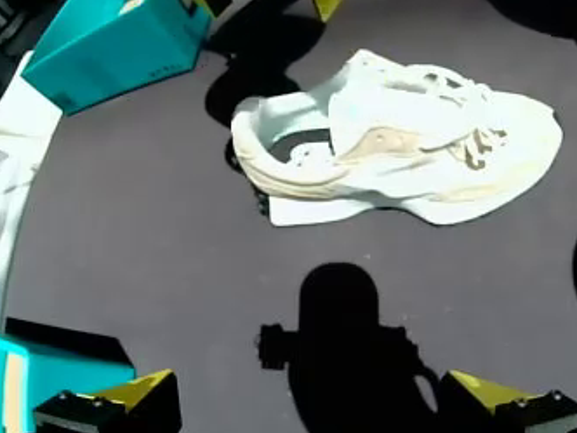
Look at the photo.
Q: Which of the point at (214, 106) and the point at (357, 112) is at the greater distance from the camera?
A: point at (214, 106)
Q: How much distance lies between the point at (357, 112) and the point at (298, 240), point to point in centimeters? Round it. Leave out the unit.
A: 14
Q: Please give distance of the point at (464, 59) from the point at (75, 374). (Unit: centimeters) Round it. Leave out the unit.
A: 52
Q: Calculate the distance from the point at (214, 106) to the point at (132, 139). (Unit: centimeters) Round it. Leave out the unit.
A: 14
